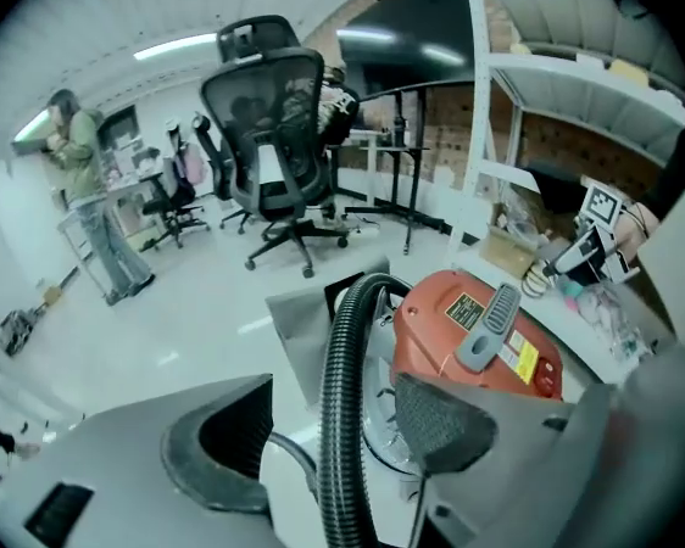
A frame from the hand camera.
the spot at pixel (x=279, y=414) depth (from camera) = 1.5 feet
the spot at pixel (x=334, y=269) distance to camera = 3.4 feet
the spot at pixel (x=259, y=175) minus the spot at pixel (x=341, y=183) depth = -5.7 feet
